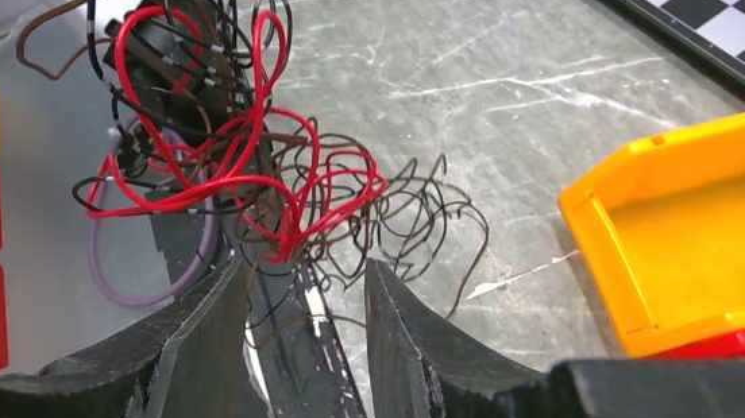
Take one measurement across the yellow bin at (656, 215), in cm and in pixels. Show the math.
True span ~ 12.0 cm
Edges: (645, 139), (704, 337)
Span in the image = sqrt((704 - 645)**2 + (337 - 139)**2) = 207 px
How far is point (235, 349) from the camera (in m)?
0.130
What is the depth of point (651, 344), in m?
0.311
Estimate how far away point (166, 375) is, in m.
0.076
